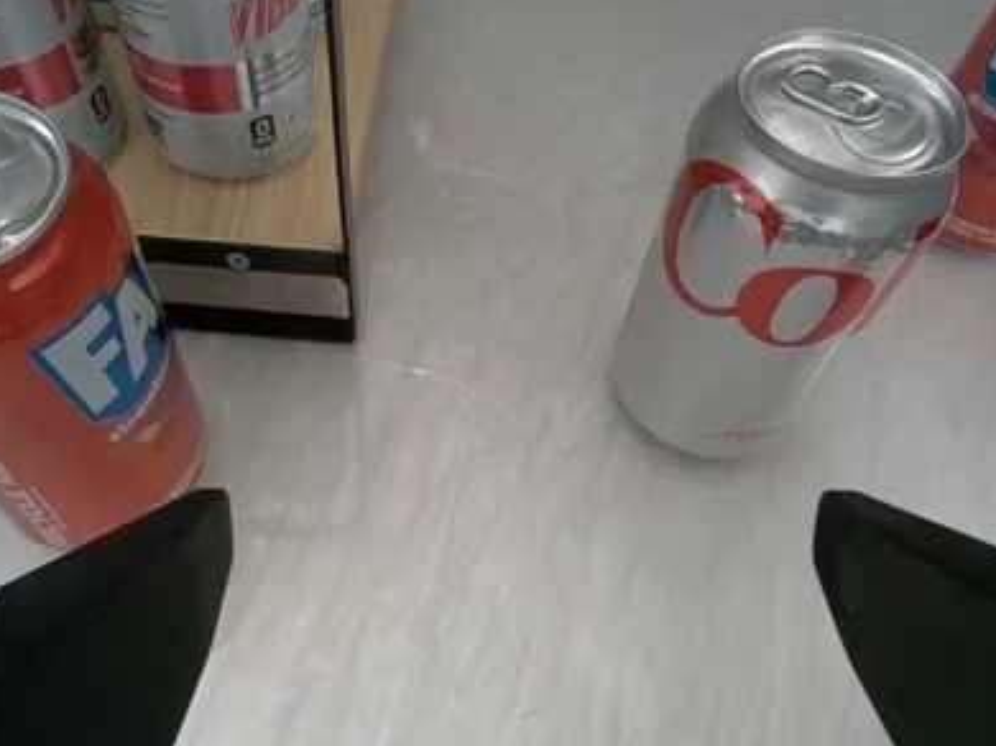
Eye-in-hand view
To push the silver can at 828,136 off the farther of the photo's left and right edges, which side of it do I poke, right or left? right
Is a left pan the correct fix for the silver can at 828,136 being off-centre? no
